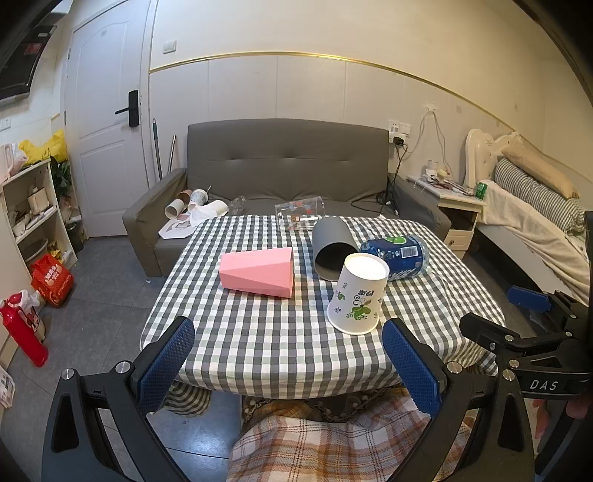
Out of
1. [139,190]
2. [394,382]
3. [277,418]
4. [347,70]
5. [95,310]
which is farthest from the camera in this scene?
[139,190]

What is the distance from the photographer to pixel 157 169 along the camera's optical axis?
1.22 m

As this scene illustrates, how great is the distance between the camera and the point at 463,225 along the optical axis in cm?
120.3

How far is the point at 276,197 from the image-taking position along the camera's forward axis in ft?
4.01

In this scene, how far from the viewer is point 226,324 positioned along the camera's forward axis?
0.880 feet

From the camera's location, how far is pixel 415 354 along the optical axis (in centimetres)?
7.6

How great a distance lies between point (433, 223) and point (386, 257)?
0.74m

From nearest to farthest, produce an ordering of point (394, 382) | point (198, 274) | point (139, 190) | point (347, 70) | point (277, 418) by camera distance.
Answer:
point (394, 382) → point (277, 418) → point (198, 274) → point (347, 70) → point (139, 190)

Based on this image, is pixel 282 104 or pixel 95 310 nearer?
pixel 95 310

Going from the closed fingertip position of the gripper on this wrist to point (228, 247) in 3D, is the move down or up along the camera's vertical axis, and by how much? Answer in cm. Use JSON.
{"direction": "up", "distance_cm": 4.7}

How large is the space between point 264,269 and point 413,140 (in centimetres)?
145.4

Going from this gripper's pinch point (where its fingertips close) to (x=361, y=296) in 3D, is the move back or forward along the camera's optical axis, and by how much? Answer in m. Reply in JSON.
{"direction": "forward", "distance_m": 0.105}

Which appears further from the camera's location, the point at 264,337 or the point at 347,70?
the point at 347,70

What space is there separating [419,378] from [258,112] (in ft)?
4.42

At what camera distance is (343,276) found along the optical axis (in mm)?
246

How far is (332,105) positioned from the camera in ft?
3.58

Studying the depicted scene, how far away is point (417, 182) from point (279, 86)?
39.21 inches

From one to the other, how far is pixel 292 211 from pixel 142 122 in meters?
1.31

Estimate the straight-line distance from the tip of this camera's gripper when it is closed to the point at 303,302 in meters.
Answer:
0.18

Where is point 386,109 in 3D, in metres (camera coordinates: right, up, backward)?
(0.597, 0.874, -1.092)

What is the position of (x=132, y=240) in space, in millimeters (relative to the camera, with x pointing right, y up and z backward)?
(-641, 56, -785)

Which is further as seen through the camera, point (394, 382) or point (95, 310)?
point (95, 310)

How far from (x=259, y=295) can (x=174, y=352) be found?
23.0 cm

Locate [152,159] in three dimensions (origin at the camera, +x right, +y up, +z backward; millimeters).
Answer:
(-862, 599, -1176)

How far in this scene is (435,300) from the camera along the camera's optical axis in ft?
1.01

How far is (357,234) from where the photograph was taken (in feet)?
1.57

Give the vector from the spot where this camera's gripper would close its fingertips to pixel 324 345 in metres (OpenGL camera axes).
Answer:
(0.043, -0.071, -0.117)
